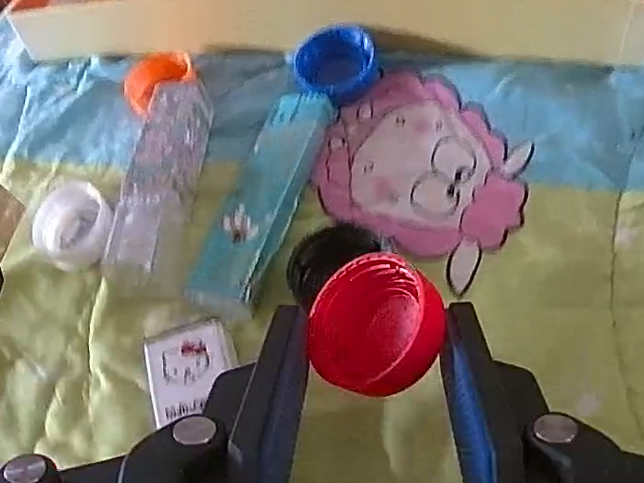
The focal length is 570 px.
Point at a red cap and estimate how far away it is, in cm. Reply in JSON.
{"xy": [374, 336], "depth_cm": 10.7}
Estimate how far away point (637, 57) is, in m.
0.201
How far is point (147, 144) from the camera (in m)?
0.186
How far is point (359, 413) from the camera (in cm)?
13.9
